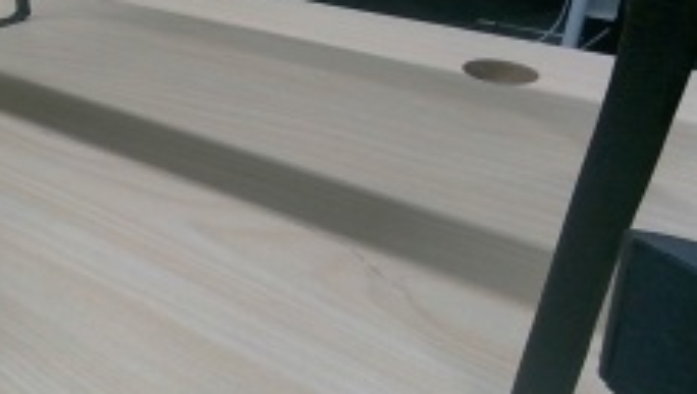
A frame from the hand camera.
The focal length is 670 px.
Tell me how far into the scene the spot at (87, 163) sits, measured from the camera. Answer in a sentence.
The camera is separated from the spot at (87, 163) by 40 cm.
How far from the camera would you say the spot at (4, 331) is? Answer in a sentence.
Seen from the camera, the spot at (4, 331) lies at a depth of 26 cm.
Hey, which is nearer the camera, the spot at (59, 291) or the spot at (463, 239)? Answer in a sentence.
Looking at the spot at (59, 291) and the spot at (463, 239), what sits nearer the lens is the spot at (59, 291).
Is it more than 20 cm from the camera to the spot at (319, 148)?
Yes.
